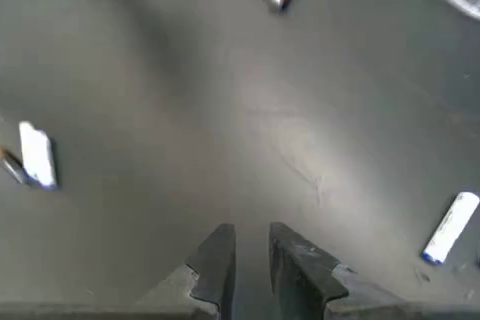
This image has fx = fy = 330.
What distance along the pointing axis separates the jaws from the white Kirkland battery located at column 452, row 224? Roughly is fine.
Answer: approx. 64 mm
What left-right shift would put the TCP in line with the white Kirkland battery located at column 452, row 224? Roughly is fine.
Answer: right 119 mm
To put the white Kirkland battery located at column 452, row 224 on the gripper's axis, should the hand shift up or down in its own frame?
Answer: down
